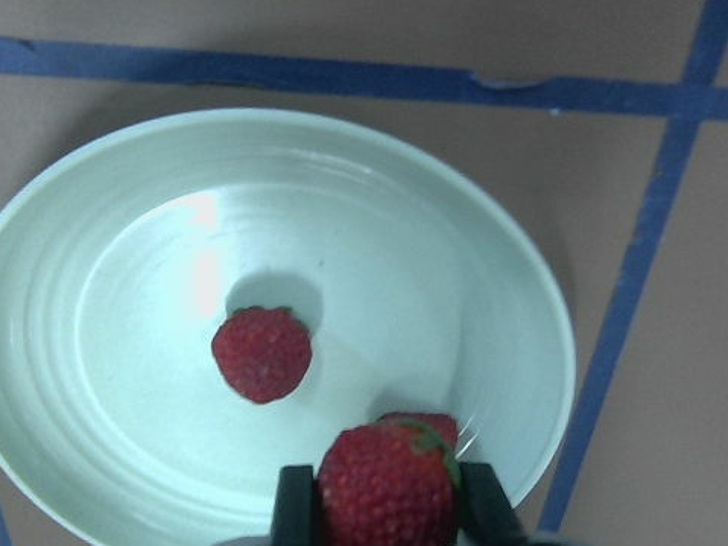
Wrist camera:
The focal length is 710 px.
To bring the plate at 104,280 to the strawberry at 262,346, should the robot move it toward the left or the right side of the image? right
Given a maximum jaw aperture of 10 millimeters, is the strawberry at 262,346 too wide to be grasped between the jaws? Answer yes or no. yes
